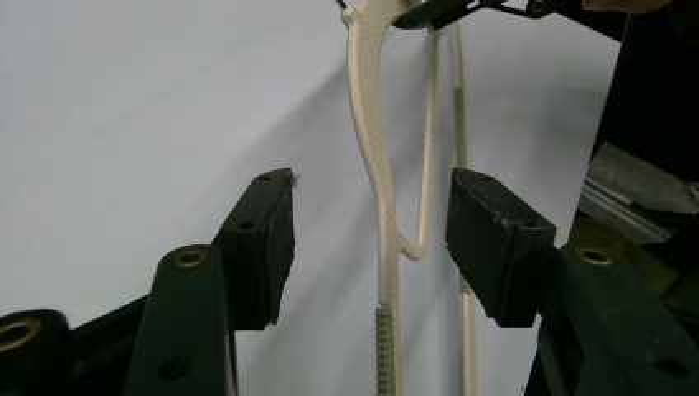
What is the distance between the camera and the point at (x=162, y=225)?
19.2 cm
Is the point at (x=266, y=70) in front of the point at (x=546, y=103), as seen from the camera?
yes
Can you tell me which is farther away, the point at (x=383, y=32) or the point at (x=637, y=174)?
the point at (x=637, y=174)
Now find how far the point at (x=162, y=225) is from the point at (x=688, y=208).
152.9 cm
What is the depth value of the point at (x=688, y=208)?
114.7 cm
What's the camera's distance to the point at (x=46, y=147)?
20.3 cm
